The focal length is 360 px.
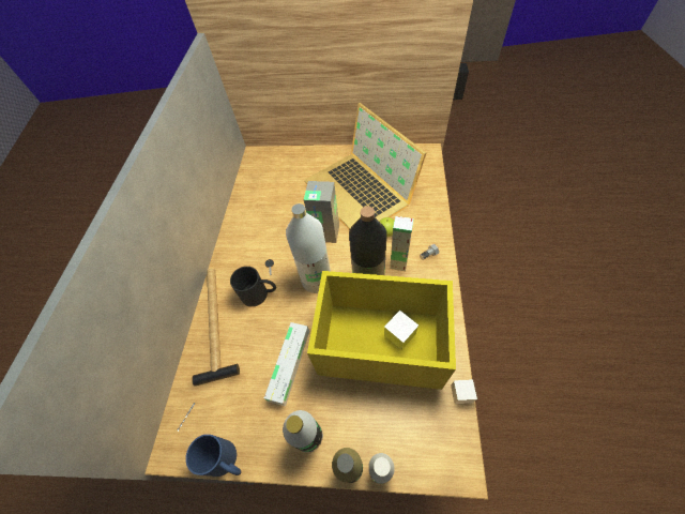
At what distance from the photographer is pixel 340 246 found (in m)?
1.087

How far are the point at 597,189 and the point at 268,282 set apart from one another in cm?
230.0

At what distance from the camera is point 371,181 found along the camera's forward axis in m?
1.211

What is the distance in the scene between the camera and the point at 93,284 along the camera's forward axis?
63.9cm

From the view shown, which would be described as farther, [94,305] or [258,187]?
[258,187]

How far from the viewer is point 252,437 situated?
2.675 feet

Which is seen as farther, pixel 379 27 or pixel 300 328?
pixel 379 27

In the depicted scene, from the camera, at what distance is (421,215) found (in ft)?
3.712

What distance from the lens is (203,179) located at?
104.3cm

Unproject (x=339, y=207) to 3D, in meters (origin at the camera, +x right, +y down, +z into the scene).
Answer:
(-0.009, -0.162, 1.159)

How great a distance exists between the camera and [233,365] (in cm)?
88.4

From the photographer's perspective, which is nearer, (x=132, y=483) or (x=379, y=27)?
(x=379, y=27)

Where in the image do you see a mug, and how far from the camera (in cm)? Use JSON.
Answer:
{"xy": [209, 454], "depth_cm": 79.8}

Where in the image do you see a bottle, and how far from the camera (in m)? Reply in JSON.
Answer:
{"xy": [307, 247], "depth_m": 0.819}

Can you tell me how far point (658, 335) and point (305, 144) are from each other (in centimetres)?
190.7

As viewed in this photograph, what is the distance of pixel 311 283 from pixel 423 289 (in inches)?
11.72

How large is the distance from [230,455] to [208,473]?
0.063 meters

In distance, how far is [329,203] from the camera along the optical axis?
0.946 meters

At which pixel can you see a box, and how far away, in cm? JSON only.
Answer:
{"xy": [400, 242], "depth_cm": 91.3}

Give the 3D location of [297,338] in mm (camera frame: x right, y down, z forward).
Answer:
(-114, 206, 897)
